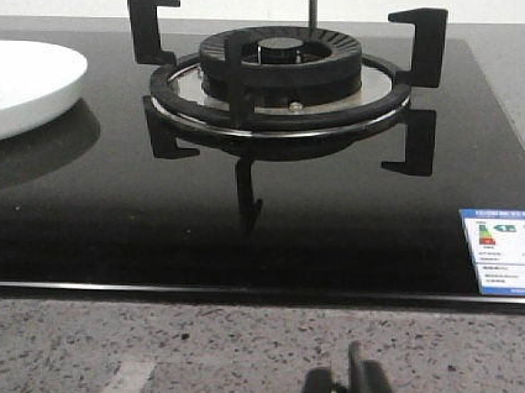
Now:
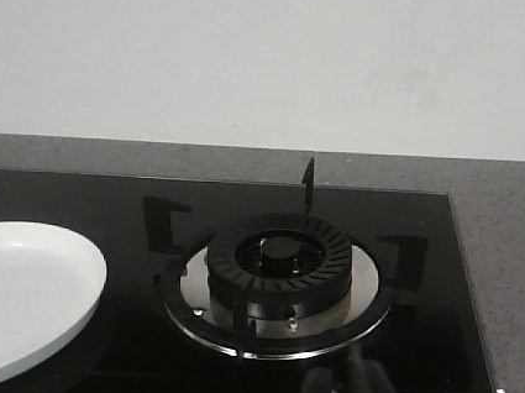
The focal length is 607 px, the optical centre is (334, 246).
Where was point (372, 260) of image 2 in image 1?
[383, 72]
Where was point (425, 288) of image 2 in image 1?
[444, 95]
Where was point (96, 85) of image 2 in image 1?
out of view
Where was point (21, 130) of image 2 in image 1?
[7, 10]
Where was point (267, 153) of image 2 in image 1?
[267, 22]
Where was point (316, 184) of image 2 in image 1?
hidden
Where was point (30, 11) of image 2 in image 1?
out of view
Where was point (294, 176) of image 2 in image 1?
hidden
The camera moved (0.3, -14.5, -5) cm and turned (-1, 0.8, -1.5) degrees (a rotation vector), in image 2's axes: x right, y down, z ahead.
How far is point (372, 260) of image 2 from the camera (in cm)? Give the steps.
In image 1: (383, 72)
Lens distortion: small
Without the rotation = (383, 72) rotated by (1, -0.8, 1.5) degrees = (379, 62)
Shift in y = 62 − 260 = -198 px
Pixels from centre = 62 − 246 = -184 px
Depth = (focal length × move down − pixels from centre × move ahead) / shift = (607 × (-14.5) − (-184) × (-5)) / (-198) = (-8801.5 − 920) / (-198) = -9721.5 / (-198) = 49.1 cm
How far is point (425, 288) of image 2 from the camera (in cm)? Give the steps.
In image 1: (444, 95)
Lens distortion: small
Without the rotation = (444, 95) rotated by (1, -0.8, 1.5) degrees = (440, 87)
Shift in y = 87 − 288 = -201 px
Pixels from centre = 87 − 246 = -159 px
Depth = (focal length × move down − pixels from centre × move ahead) / shift = (607 × (-14.5) − (-159) × (-5)) / (-201) = (-8801.5 − 795) / (-201) = -9596.5 / (-201) = 47.7 cm
